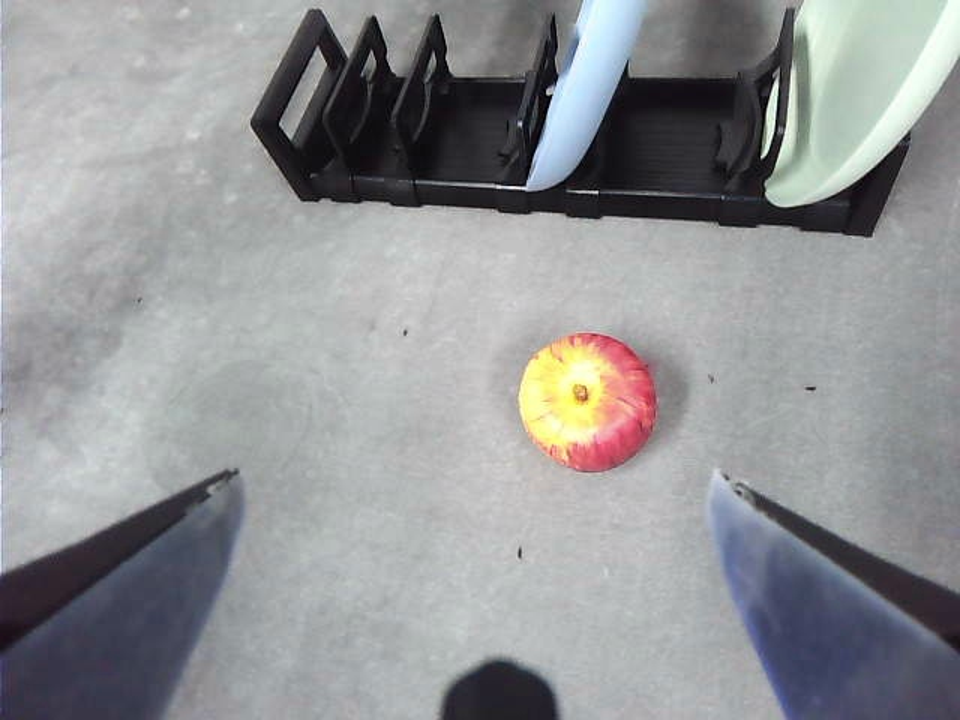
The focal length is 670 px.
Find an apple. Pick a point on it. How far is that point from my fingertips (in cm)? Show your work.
Where the fingertips would meet: at (491, 488), depth ~ 13.4 cm
Apple: at (588, 396), depth ~ 34.0 cm
Ahead = object depth - fingertip depth = 34.0 - 13.4 = 20.6 cm
Right of the fingertips ~ 4.9 cm
Down from the fingertips ~ -0.6 cm
Total distance = sqrt(ahead**2 + right**2 + down**2) = sqrt(20.6**2 + 4.9**2 + (-0.6)**2) = 21.2 cm
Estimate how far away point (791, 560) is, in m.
0.10
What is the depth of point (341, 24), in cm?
62.1
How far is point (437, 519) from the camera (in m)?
0.39
